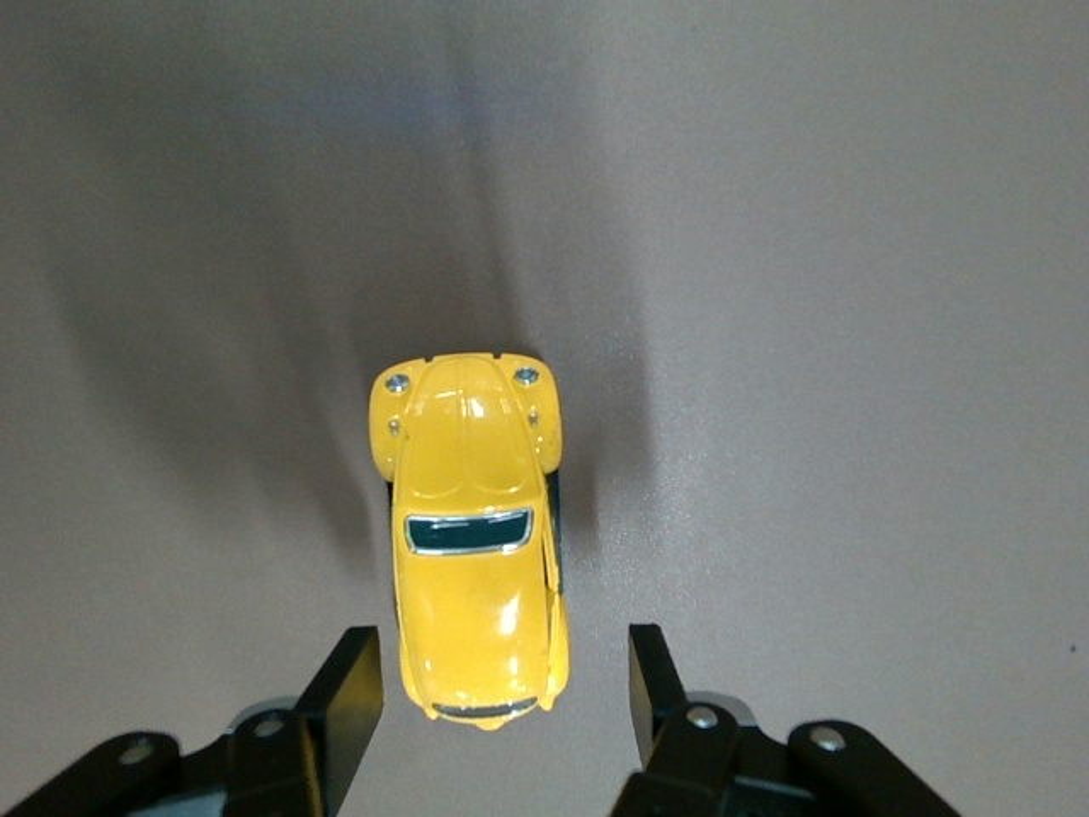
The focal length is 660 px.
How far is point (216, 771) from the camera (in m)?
0.107
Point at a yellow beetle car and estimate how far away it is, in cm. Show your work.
Position in the image: (467, 433)
Endpoints: (462, 355), (474, 724)
Size in the image = √((474 - 462)² + (724 - 355)²) = 369 px
True size ≈ 8.6 cm
Depth = focal length × true size / size in the image = 660 × 8.6 / 369 = 15.4 cm
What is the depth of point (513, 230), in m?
0.159
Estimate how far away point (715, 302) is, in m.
0.167
